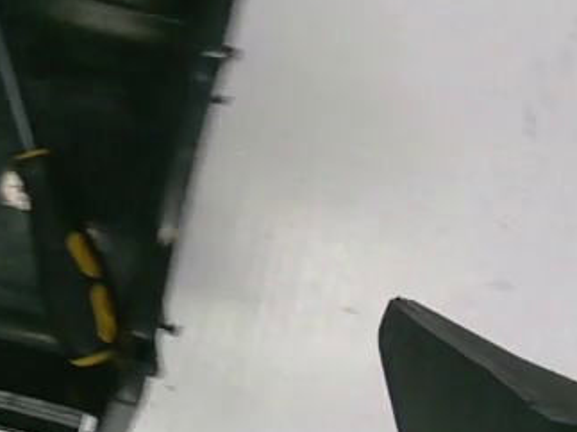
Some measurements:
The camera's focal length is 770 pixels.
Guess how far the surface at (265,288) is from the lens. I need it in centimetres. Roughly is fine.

around 32 centimetres

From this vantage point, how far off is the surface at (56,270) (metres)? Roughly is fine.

around 0.30 metres

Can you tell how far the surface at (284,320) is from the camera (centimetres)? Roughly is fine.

around 32 centimetres

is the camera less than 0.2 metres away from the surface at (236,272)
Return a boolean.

false

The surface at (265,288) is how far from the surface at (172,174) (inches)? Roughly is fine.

around 4 inches

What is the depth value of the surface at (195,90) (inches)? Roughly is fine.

around 9 inches

